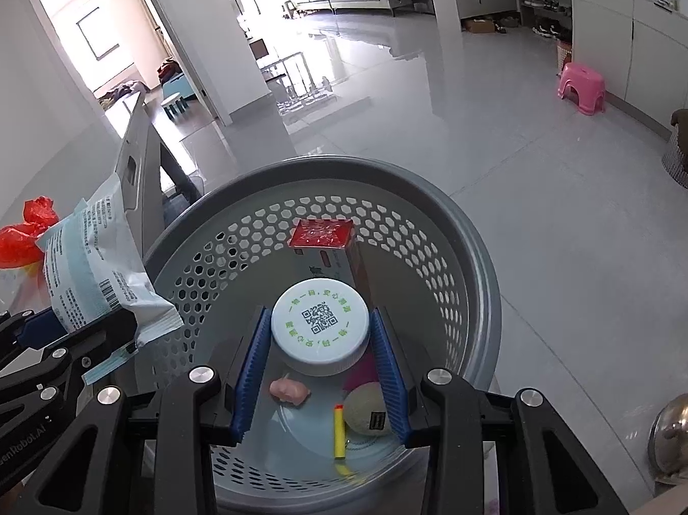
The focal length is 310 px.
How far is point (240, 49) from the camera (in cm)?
187.7
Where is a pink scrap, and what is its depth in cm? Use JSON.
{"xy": [289, 390], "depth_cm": 35.4}
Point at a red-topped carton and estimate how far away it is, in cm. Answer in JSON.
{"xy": [320, 235], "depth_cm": 26.7}
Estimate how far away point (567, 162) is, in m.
1.031
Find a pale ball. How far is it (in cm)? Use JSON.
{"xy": [369, 413], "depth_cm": 30.4}
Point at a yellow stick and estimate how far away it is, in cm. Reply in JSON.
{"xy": [340, 431], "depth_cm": 31.2}
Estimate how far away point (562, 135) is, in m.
1.135
